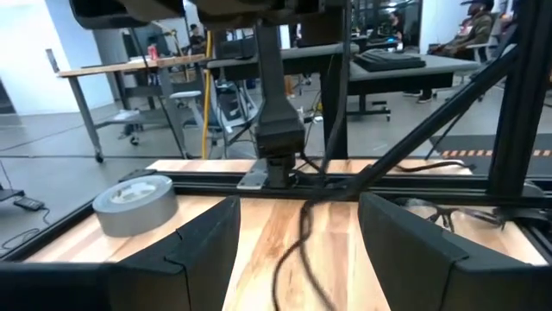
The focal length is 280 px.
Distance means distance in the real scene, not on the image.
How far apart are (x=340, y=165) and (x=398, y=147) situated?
18.7 centimetres

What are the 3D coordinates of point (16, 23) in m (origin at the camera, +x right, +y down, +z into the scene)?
(-4.236, -2.173, 4.500)

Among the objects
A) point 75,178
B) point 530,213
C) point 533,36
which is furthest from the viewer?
point 75,178

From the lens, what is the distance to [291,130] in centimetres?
47.3

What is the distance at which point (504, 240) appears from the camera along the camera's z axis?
0.367 metres

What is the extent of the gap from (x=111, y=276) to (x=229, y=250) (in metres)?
0.053

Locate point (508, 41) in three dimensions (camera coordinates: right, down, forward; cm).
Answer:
(29.9, -15.0, 35.8)

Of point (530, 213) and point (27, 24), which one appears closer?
point (530, 213)

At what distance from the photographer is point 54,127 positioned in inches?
165.57

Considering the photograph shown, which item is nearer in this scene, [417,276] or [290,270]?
[417,276]

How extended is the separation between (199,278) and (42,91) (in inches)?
255.35

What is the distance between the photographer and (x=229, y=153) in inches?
91.43

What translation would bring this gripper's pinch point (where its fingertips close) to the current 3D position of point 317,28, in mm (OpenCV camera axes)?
(21, -119, 105)

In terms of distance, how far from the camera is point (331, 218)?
455 millimetres

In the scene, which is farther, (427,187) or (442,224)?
(427,187)

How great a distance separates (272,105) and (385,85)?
0.482 meters

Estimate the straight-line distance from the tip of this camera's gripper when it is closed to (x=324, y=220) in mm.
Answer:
356

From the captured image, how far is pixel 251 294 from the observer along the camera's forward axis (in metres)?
0.331

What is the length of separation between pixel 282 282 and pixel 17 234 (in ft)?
7.506

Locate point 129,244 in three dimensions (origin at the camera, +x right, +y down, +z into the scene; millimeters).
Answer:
(-238, 138, 444)

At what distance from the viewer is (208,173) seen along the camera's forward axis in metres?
0.617

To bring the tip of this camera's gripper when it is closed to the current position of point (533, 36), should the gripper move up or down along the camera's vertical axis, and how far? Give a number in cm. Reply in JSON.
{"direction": "up", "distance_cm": 16.7}

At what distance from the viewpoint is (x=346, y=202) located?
0.490 metres

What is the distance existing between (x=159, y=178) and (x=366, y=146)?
7.433 ft

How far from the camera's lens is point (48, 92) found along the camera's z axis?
16.099 ft

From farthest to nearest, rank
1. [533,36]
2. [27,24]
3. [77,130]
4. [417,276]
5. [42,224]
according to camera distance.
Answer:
[27,24], [77,130], [42,224], [533,36], [417,276]

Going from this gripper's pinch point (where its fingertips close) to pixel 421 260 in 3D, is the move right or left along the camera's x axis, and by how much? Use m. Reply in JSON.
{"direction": "right", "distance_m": 0.026}
